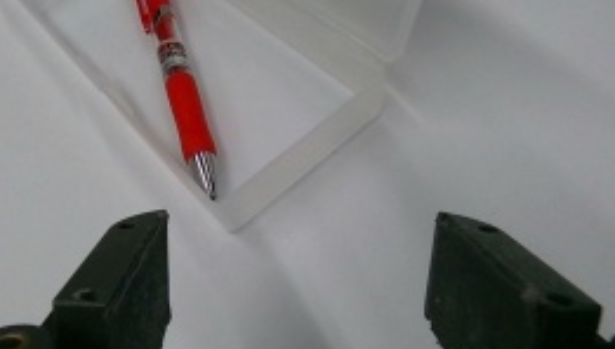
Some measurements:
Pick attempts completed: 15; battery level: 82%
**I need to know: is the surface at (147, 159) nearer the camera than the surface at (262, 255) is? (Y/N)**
N

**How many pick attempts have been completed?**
15 attempts

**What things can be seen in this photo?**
A red pen, a translucent plastic case and two dark gripper fingers are seen over a white surface.

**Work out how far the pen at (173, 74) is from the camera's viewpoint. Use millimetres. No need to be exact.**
192 mm

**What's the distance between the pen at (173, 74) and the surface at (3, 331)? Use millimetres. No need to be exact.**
141 mm

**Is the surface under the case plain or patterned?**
Plain

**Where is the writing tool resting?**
Inside the plastic case

